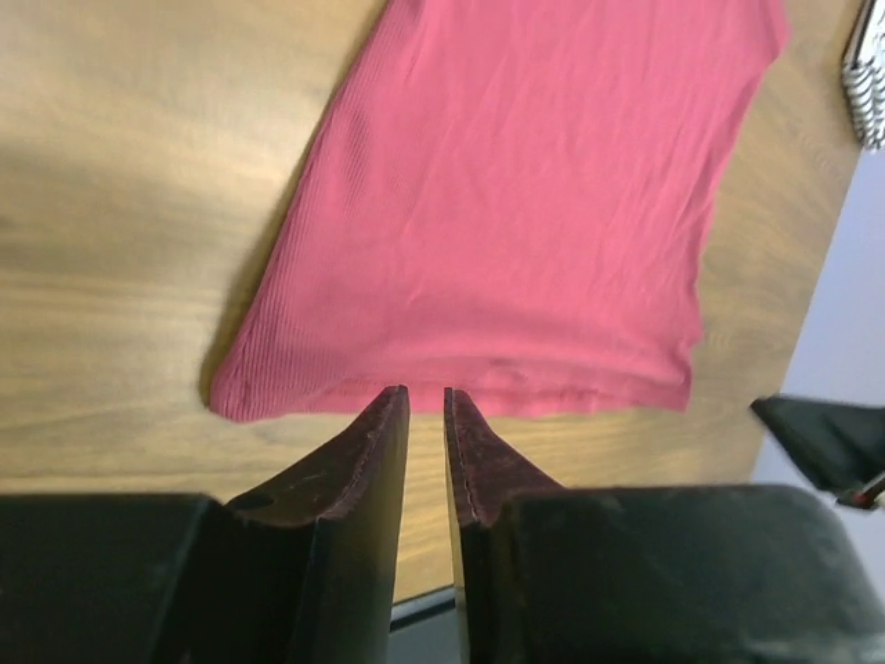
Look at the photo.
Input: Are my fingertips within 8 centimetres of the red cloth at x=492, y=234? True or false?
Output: False.
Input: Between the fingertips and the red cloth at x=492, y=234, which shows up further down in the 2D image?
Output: The fingertips.
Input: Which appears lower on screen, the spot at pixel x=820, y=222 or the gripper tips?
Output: The gripper tips.
